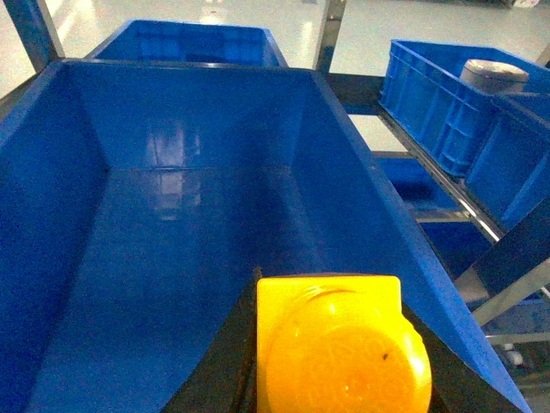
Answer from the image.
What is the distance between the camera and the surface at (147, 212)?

About 50.2 centimetres.

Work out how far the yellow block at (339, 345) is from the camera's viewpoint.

Somewhere near 6.1 centimetres.

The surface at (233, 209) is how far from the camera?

It's 52.6 centimetres away.

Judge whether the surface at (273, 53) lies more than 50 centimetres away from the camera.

yep

